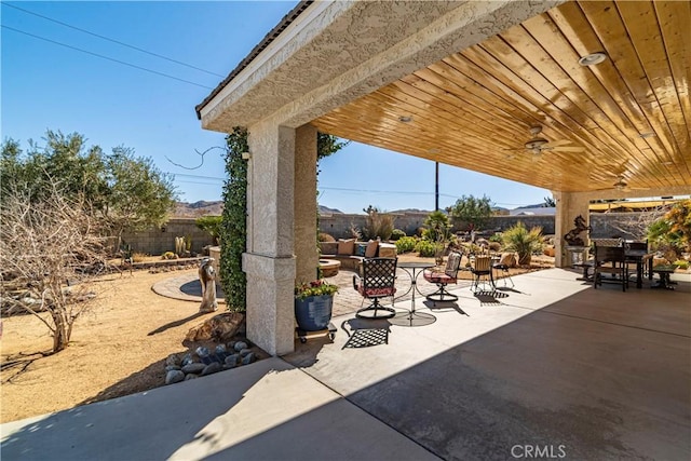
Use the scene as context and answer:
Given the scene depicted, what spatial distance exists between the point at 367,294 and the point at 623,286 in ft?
20.9

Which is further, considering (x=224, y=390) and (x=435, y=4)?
(x=224, y=390)

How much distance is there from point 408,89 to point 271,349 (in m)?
3.12

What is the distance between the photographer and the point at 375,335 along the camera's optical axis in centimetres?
416

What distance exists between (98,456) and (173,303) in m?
4.44

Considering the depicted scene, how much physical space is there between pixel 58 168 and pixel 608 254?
1457 cm

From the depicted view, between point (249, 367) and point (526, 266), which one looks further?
point (526, 266)

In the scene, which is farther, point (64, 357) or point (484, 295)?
point (484, 295)

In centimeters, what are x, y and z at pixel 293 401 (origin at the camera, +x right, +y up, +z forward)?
(-43, -139, 261)

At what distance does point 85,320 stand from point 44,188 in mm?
6149

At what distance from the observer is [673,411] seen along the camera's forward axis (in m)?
2.43

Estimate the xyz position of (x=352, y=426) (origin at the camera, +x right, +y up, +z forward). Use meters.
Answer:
(0.05, -1.39, 2.26)

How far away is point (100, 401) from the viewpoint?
8.87 feet

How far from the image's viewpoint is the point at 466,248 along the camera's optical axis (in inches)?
495

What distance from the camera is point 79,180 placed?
9680 mm

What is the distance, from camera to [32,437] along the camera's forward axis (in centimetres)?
217

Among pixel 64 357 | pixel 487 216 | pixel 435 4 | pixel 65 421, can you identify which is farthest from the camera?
pixel 487 216

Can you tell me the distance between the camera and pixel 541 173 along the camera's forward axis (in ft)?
25.0

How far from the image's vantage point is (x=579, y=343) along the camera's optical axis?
385 centimetres

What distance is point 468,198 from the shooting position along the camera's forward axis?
20.1 meters

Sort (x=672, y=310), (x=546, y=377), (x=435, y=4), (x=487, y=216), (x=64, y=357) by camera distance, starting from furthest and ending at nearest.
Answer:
(x=487, y=216)
(x=672, y=310)
(x=64, y=357)
(x=546, y=377)
(x=435, y=4)

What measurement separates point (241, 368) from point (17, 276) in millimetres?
2911

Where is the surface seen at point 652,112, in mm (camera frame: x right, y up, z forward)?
(3515, 1347, 3662)
